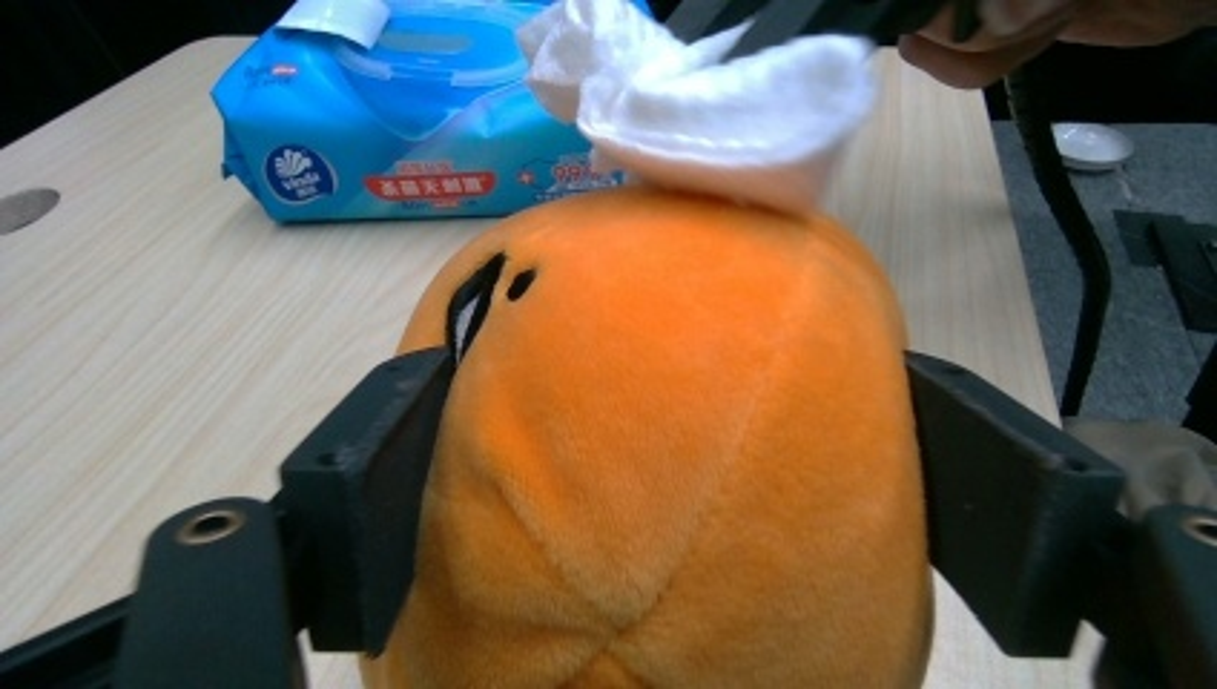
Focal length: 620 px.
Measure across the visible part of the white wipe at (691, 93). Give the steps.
Actual size ≈ 2.2 cm
Endpoints: (676, 181), (701, 39)
Apparent size = √((701 - 676)² + (181 - 39)²) = 144 px
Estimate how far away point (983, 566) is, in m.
0.07
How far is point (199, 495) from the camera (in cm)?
20.6
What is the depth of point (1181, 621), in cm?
5.1
